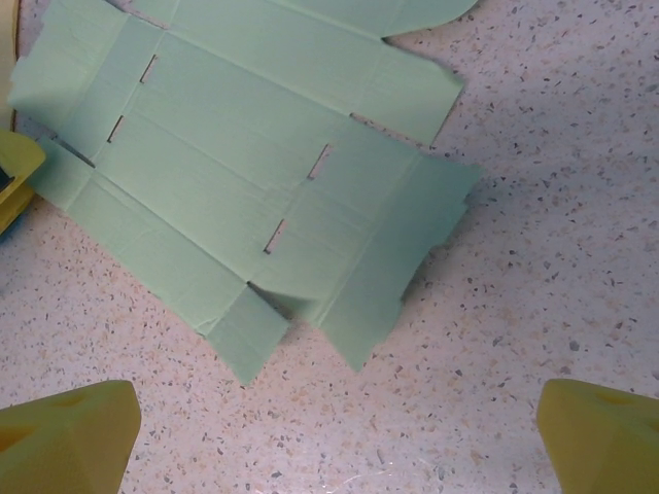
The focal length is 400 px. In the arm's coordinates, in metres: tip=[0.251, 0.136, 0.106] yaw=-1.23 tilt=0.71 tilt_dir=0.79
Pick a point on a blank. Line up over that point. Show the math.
Blank: at (256, 175)
Where the gripper would land: (410, 361)
Error right in the image ≈ -0.080 m
Error up in the image ≈ 0.097 m
Image right, in the arm's axes = (cos(yaw), sin(yaw)) = (cos(-1.23), sin(-1.23)) = (0.334, -0.942)
Image up, in the arm's axes = (-sin(yaw), cos(yaw)) = (0.942, 0.334)
Move = error right × image right + error up × image up = -0.080 × (0.334, -0.942) + 0.097 × (0.942, 0.334) = (0.065, 0.108) m
Target = tip + move = (0.251, 0.136) + (0.065, 0.108) = (0.316, 0.244) m
Distance to move = √(0.065² + 0.108²) = 0.126 m
Lined up already (within 0.02 m)? 0.126 ≥ 0.02, so no
